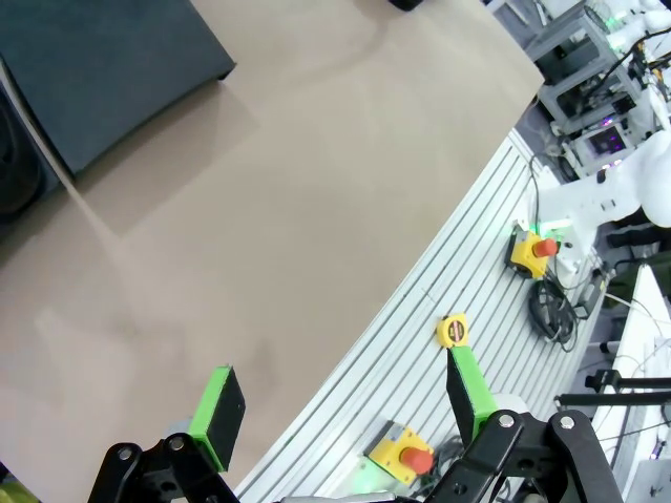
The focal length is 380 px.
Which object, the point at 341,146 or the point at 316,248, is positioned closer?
the point at 316,248

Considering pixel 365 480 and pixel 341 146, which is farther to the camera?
pixel 365 480

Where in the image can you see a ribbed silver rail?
[463, 273]

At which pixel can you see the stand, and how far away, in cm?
(105, 75), 30.8 cm

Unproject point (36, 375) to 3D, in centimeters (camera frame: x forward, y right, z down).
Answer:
(29.3, -31.1, 12.7)

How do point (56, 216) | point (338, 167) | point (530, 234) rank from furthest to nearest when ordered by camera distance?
point (530, 234) → point (338, 167) → point (56, 216)

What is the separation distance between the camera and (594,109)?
1.968 meters

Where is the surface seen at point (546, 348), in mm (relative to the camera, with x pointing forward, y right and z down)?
(776, 492, 223)

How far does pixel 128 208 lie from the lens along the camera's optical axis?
1.210 ft

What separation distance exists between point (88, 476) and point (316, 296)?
1.103 feet

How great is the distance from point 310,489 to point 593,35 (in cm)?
235.6

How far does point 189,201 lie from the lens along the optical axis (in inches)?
15.69

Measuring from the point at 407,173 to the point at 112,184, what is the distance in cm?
38.4

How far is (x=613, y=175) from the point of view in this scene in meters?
0.629

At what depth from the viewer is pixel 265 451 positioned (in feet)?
1.235

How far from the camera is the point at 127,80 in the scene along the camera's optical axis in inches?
12.65

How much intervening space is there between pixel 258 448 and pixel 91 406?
0.613ft

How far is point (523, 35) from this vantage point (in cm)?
234.8

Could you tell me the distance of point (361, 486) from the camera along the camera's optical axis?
0.544 metres
